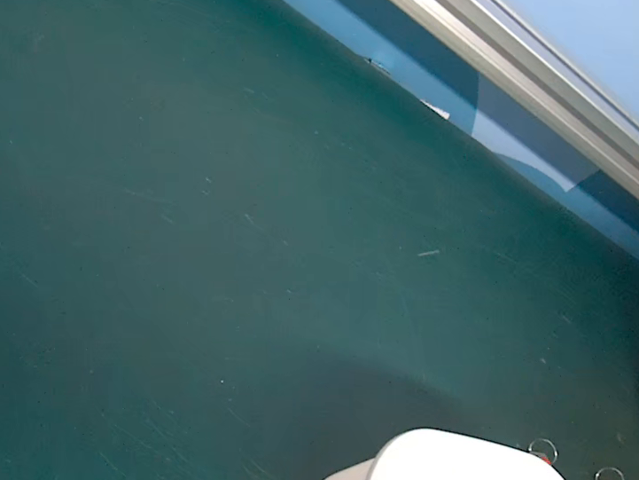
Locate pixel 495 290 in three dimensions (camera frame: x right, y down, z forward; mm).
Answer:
(121, 37, 458)

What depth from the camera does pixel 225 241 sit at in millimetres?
320

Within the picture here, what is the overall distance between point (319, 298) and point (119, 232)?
0.123m

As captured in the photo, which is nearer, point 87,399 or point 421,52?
point 87,399

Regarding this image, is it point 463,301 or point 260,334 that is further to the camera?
point 463,301

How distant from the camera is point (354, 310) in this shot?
36.1 centimetres

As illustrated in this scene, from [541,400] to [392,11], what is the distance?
271mm

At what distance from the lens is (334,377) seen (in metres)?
0.333

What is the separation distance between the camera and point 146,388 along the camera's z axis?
0.848ft

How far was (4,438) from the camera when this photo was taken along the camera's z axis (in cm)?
21.1

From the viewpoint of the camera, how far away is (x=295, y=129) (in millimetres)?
389

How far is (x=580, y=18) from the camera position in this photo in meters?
0.473

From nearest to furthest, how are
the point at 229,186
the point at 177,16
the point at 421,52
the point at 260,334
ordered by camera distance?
1. the point at 260,334
2. the point at 229,186
3. the point at 177,16
4. the point at 421,52

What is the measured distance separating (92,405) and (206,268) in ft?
0.305

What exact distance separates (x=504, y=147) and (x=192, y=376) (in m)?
0.348

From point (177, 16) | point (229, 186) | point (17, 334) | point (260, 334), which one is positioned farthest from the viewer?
point (177, 16)

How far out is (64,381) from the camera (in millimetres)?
235

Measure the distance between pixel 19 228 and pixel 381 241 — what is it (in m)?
0.228

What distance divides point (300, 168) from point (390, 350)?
0.385 ft

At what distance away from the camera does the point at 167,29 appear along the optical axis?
0.352 metres

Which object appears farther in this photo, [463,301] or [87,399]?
[463,301]

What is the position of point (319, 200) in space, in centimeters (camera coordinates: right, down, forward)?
(-0.3, -2.0, 37.9)

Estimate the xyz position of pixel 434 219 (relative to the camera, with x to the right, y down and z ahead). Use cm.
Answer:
(7.5, -1.0, 44.4)
